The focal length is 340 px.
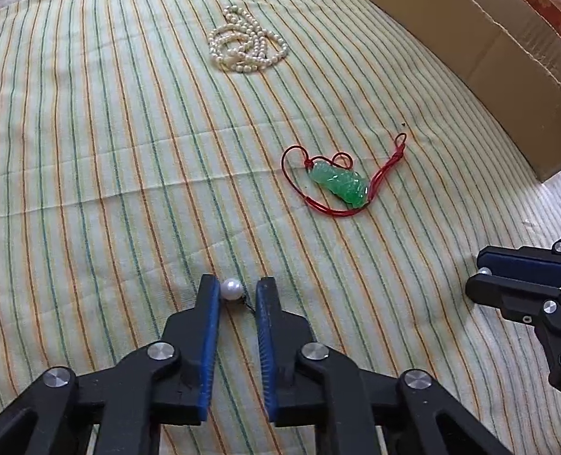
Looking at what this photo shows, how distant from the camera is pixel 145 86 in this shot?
0.493 ft

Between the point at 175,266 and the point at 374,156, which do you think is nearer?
the point at 175,266

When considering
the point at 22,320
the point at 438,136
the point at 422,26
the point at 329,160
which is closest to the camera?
the point at 22,320

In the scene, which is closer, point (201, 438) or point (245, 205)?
point (201, 438)

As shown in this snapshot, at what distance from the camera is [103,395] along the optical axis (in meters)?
0.06

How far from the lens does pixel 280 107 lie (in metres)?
0.16

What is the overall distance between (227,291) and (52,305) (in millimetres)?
69

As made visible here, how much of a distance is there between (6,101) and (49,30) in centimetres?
6.6

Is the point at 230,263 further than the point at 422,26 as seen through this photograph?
No

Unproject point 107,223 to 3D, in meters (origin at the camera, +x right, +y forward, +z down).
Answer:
(-0.069, 0.122, -0.001)

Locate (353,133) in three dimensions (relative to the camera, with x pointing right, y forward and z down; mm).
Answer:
(39, 167, -48)

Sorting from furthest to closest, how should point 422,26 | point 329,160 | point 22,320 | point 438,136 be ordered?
1. point 422,26
2. point 438,136
3. point 329,160
4. point 22,320

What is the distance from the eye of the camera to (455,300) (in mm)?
146

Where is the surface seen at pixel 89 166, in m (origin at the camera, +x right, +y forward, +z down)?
(-0.083, 0.129, -0.026)

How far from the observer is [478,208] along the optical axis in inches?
6.72

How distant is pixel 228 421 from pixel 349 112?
15.7 centimetres

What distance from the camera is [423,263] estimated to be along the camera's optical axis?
14.8cm

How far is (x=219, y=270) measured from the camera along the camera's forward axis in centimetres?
12.7

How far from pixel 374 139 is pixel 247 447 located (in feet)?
0.51

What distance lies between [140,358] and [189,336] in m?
0.02

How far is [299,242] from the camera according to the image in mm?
138

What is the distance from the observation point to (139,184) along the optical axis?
131mm
